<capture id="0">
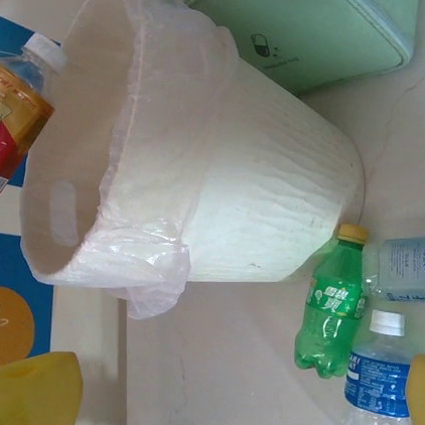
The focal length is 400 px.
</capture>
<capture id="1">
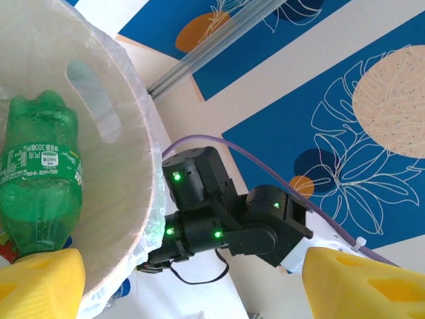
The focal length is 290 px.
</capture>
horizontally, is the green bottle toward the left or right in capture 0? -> Right
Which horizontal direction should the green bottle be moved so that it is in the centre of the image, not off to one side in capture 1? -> Right
